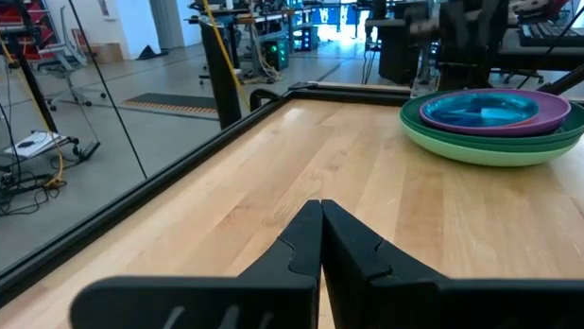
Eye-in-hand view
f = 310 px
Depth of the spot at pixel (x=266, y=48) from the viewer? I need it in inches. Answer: The spot at pixel (x=266, y=48) sits about 179.7 inches away.
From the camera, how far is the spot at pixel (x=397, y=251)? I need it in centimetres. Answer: Roughly 6.8 centimetres.
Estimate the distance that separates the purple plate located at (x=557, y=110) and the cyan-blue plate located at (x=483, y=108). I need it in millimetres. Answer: Somewhere around 97 millimetres.
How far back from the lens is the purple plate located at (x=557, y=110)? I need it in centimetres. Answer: I'd estimate 42.2 centimetres.
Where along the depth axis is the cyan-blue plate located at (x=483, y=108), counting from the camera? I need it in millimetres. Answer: Depth: 500 millimetres.
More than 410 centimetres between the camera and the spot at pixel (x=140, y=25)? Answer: yes
